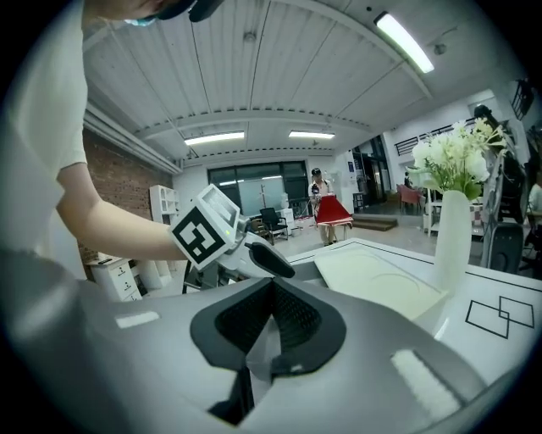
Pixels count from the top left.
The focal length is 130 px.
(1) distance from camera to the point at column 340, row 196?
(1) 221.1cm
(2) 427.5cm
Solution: 2
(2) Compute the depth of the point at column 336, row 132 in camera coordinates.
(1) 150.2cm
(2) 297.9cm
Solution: 2
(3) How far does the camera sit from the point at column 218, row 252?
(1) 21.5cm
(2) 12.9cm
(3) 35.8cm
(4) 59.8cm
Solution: 2
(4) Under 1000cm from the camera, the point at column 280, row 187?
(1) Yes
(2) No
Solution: 1
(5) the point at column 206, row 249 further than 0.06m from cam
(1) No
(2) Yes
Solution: 2
